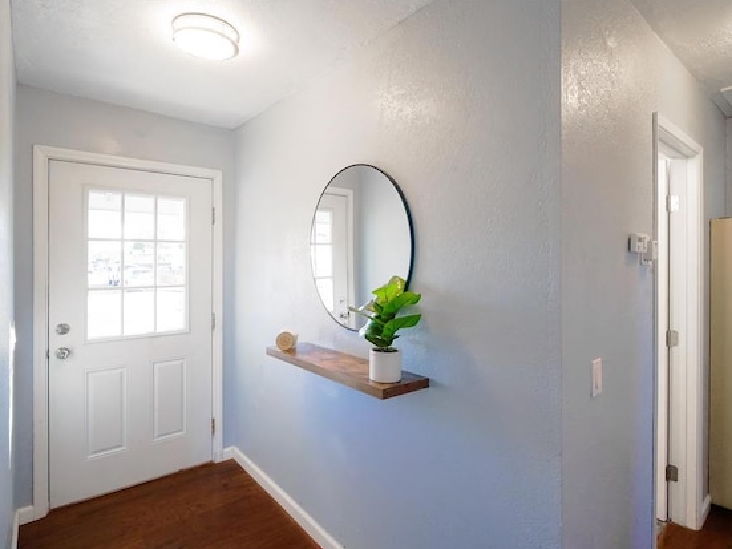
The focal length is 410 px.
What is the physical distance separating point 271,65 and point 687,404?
2.73 m

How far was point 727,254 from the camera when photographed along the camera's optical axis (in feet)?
7.23

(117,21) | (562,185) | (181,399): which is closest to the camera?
(562,185)

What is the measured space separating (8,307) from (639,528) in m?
2.41

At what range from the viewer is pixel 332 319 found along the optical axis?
199cm

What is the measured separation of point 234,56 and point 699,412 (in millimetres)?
2922

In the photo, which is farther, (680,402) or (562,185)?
(680,402)

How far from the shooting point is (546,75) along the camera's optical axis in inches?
45.4

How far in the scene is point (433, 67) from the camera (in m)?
1.48

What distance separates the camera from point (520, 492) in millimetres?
1211

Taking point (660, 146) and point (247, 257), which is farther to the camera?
point (247, 257)

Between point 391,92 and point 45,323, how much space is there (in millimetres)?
2228

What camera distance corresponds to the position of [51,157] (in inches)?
91.2

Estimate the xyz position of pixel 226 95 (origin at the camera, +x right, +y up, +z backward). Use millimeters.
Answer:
(-790, 1017, -2345)

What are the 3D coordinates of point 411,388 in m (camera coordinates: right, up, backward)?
(0.16, -0.40, -1.41)

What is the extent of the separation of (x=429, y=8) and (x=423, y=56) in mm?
162

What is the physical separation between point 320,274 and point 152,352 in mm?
1366

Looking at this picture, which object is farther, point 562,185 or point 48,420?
point 48,420

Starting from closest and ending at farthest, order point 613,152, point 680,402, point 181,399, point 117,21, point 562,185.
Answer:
1. point 562,185
2. point 613,152
3. point 117,21
4. point 680,402
5. point 181,399

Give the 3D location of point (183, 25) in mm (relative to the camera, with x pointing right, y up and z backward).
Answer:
(-699, 955, -1595)

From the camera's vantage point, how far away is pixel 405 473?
1.58 m

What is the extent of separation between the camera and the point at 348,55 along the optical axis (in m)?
1.85

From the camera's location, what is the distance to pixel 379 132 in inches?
67.8
